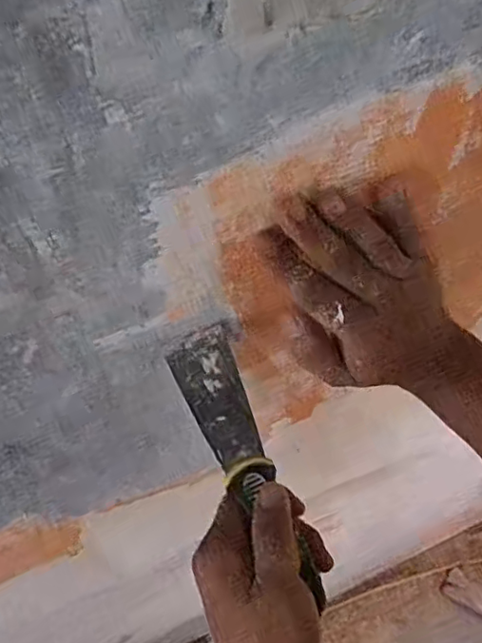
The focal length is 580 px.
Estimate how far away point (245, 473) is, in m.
0.345
